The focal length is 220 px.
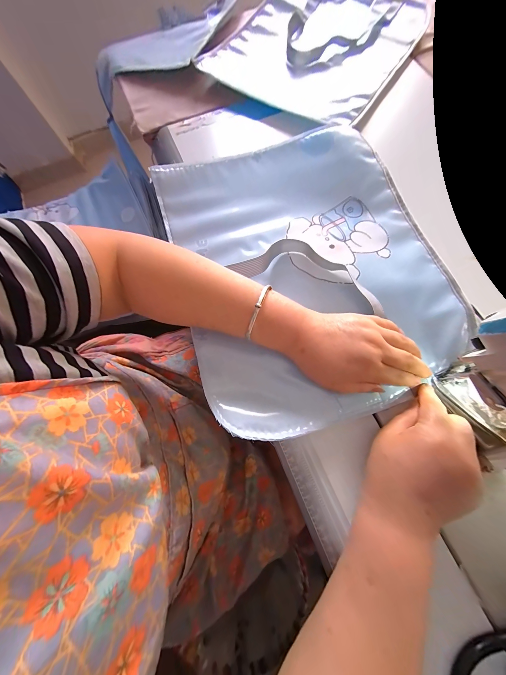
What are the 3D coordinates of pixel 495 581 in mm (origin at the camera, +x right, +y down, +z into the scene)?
(233, 234, 206)

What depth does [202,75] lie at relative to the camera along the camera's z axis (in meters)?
0.414

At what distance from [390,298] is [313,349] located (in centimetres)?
13.4

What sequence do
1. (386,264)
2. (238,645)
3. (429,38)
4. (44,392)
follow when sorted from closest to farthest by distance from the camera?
(44,392)
(386,264)
(429,38)
(238,645)

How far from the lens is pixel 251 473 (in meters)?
0.370

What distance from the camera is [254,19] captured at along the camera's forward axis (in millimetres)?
454

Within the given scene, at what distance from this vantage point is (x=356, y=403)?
0.801 ft

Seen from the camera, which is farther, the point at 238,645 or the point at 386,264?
the point at 238,645

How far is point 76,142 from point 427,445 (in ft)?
6.893

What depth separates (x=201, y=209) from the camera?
0.328m

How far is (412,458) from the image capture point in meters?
0.183

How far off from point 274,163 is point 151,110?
0.289m

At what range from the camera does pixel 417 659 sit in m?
0.153

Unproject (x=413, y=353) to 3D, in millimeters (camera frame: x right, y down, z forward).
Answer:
(170, 17, 228)

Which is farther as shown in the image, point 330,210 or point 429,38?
point 429,38

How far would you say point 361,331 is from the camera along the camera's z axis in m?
0.223

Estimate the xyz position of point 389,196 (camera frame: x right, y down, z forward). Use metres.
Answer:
(0.197, -0.203, 0.311)

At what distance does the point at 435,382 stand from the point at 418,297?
10.3 cm

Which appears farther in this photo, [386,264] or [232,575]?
[232,575]

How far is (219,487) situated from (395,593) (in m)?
0.222

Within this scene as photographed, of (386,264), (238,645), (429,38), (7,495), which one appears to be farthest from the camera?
(238,645)

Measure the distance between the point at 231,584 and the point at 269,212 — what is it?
1.826 ft

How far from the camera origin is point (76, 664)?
116 millimetres
